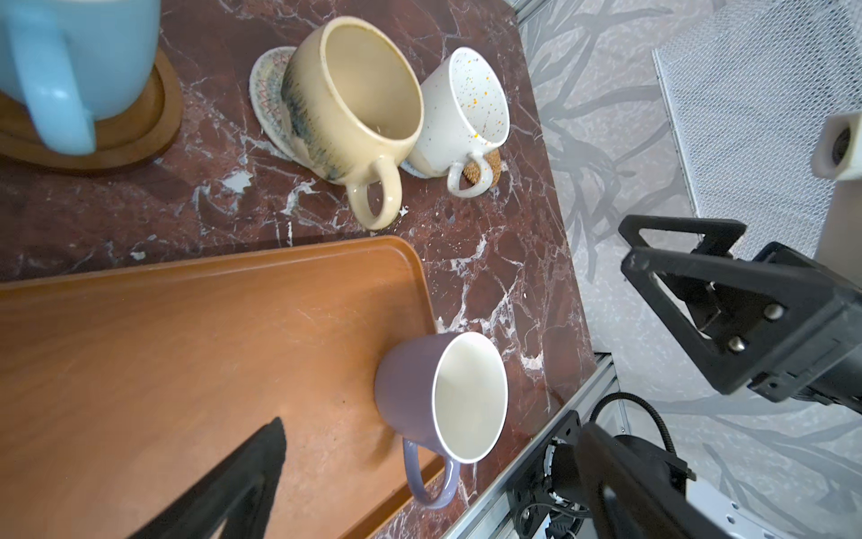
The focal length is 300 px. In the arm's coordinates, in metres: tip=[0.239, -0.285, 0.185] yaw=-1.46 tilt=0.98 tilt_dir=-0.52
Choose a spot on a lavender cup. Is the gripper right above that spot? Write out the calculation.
Lavender cup: pixel (443, 396)
Where the gripper would land: (268, 396)
Gap right in the image ≈ 0.156 m
Gap up in the image ≈ -0.010 m
Image right, in the arm's axes = (cos(yaw), sin(yaw)) = (cos(-1.46), sin(-1.46)) = (0.111, -0.994)
Image up, in the arm's axes = (-sin(yaw), cos(yaw)) = (0.994, 0.111)
Move = gap right × image right + gap up × image up = 0.156 × (0.111, -0.994) + (-0.010) × (0.994, 0.111) = (0.007, -0.156) m
Target = tip + move = (0.239, -0.285) + (0.007, -0.156) = (0.246, -0.441) m
Length of the move = √(0.007² + (-0.156)²) = 0.156 m
Lined up (within 0.02 m)? 0.156 ≥ 0.02, so no
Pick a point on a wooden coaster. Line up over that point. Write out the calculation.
Wooden coaster: pixel (139, 135)
Where the gripper would land: (268, 396)
Gap right in the image ≈ -0.097 m
Gap up in the image ≈ 0.152 m
Image right, in the arm's axes = (cos(yaw), sin(yaw)) = (cos(-1.46), sin(-1.46)) = (0.111, -0.994)
Image up, in the arm's axes = (-sin(yaw), cos(yaw)) = (0.994, 0.111)
Move = gap right × image right + gap up × image up = -0.097 × (0.111, -0.994) + 0.152 × (0.994, 0.111) = (0.140, 0.113) m
Target = tip + move = (0.239, -0.285) + (0.140, 0.113) = (0.379, -0.172) m
Length of the move = √(0.140² + 0.113²) = 0.180 m
Lined up already (within 0.02 m)? 0.180 ≥ 0.02, so no
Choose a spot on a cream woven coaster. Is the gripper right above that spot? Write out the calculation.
Cream woven coaster: pixel (264, 93)
Where the gripper would land: (268, 396)
Gap right in the image ≈ -0.034 m
Gap up in the image ≈ 0.221 m
Image right, in the arm's axes = (cos(yaw), sin(yaw)) = (cos(-1.46), sin(-1.46)) = (0.111, -0.994)
Image up, in the arm's axes = (-sin(yaw), cos(yaw)) = (0.994, 0.111)
Move = gap right × image right + gap up × image up = -0.034 × (0.111, -0.994) + 0.221 × (0.994, 0.111) = (0.216, 0.058) m
Target = tip + move = (0.239, -0.285) + (0.216, 0.058) = (0.455, -0.227) m
Length of the move = √(0.216² + 0.058²) = 0.224 m
Lined up (within 0.02 m)? 0.224 ≥ 0.02, so no
